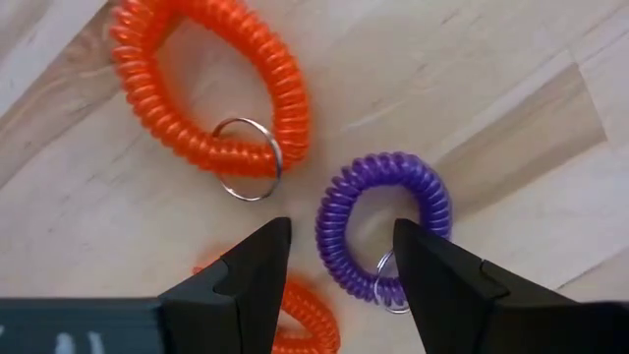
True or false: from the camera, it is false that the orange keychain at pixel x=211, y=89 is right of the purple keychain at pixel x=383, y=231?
true
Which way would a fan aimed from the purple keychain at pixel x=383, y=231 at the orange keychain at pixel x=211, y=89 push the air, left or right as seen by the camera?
left
